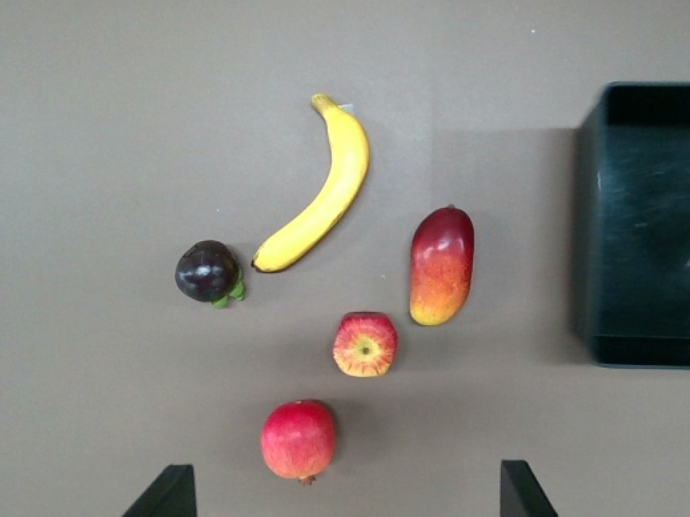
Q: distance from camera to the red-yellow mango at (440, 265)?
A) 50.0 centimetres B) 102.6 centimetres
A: A
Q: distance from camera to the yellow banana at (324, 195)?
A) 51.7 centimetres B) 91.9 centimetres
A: A
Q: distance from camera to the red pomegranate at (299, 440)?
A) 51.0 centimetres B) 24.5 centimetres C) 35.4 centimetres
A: A
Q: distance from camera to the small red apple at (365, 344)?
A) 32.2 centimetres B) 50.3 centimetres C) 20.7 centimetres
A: B
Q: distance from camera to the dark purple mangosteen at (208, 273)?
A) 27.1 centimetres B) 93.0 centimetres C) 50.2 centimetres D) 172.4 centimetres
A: C
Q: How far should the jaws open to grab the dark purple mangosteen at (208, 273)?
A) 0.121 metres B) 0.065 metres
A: B
